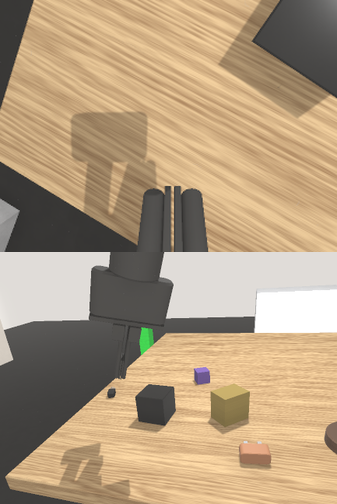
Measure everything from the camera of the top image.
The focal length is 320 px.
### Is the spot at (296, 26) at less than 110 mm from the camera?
No

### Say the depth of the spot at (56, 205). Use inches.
~45.1 in

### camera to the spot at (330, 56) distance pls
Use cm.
~14.2 cm

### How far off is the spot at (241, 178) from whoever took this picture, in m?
~0.230 m

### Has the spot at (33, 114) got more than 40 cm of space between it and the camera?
No

